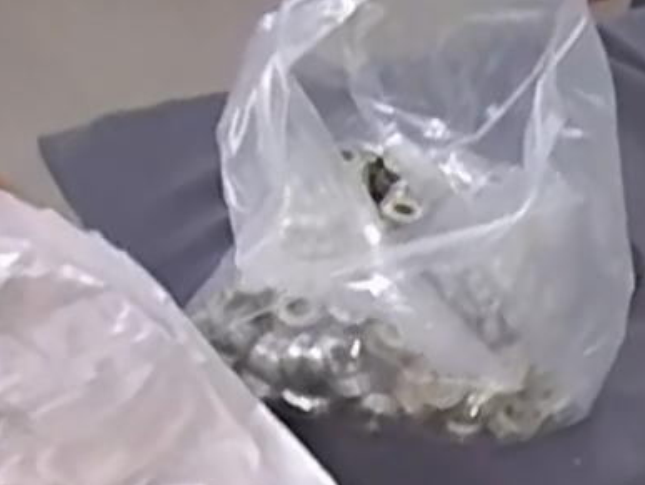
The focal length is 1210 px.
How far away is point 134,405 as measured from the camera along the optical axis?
0.419 metres

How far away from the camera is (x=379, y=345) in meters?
0.497

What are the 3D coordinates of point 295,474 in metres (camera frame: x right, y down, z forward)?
(-0.010, 0.088, 0.460)

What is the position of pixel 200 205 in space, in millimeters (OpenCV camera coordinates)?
(-59, -17, 609)

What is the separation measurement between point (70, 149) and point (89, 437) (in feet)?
0.861

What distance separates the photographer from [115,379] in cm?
41.2

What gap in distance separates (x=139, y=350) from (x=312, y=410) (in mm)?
98

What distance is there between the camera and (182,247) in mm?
592

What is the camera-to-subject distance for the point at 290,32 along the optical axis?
0.495 metres

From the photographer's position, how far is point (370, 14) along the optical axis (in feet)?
1.823

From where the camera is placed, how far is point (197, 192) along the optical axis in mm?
613

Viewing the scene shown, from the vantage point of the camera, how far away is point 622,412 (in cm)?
50.0

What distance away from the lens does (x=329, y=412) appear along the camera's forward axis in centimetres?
49.6

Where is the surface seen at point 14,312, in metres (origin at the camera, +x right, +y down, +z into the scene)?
(-0.099, 0.023, 0.405)
